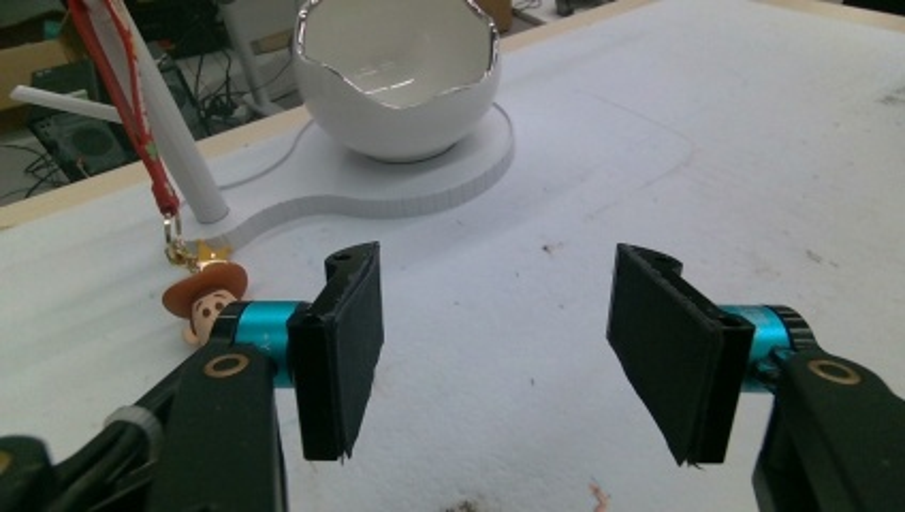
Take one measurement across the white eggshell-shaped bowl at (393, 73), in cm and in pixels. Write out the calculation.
True size ≈ 12.4 cm
Edges: (297, 81), (498, 81)
Apparent size = 498 - 297 = 201 px
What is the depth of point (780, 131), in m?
0.348
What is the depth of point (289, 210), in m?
0.303
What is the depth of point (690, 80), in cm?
41.8
